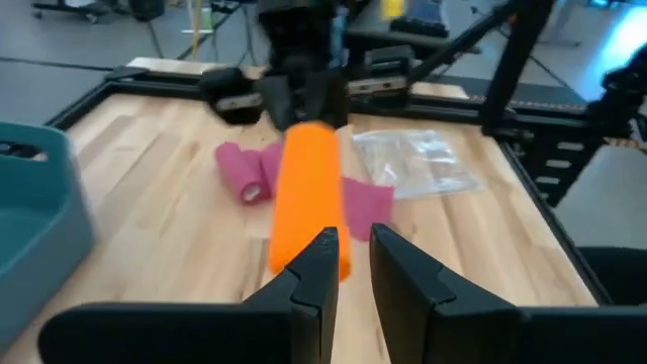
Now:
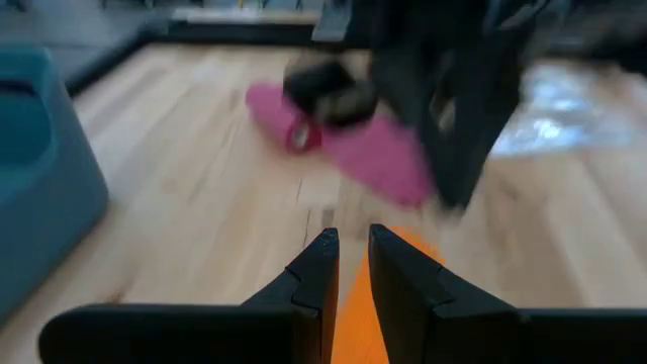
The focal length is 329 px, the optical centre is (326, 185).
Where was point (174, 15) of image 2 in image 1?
[135, 64]
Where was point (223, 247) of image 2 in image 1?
[188, 271]
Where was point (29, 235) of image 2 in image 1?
[44, 266]
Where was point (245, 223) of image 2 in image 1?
[204, 253]
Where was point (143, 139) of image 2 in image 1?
[116, 183]
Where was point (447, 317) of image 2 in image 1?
on the gripper
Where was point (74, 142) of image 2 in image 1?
[76, 195]
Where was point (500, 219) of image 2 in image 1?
hidden
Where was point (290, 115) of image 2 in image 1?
[239, 170]
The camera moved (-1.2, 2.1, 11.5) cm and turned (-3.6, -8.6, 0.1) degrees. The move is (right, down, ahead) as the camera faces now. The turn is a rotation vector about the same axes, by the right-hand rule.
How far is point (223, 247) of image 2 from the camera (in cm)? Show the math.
Match in image 1: (188, 271)
Lens distortion: small
Corrected for the turn = (188, 271) rotated by (3.6, 8.6, -0.1) degrees = (245, 246)
Shift in x = 245 - 223 = 22 px
Pixels from centre = 245 - 326 = -81 px
Depth = (focal length * move right - pixels from centre * move ahead) / shift = (329 * (-1.2) - (-81) * 11.5) / 22 = (-394.8 - (-931.5)) / 22 = 536.7 / 22 = 24.4 cm
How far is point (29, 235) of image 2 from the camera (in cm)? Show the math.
Match in image 1: (44, 266)
Lens distortion: small
Corrected for the turn = (44, 266) rotated by (3.6, 8.6, -0.1) degrees = (123, 238)
Shift in x = 123 - 29 = 94 px
Pixels from centre = 123 - 326 = -203 px
Depth = (focal length * move right - pixels from centre * move ahead) / shift = (329 * (-1.2) - (-203) * 11.5) / 94 = (-394.8 - (-2334.5)) / 94 = 1939.7 / 94 = 20.6 cm
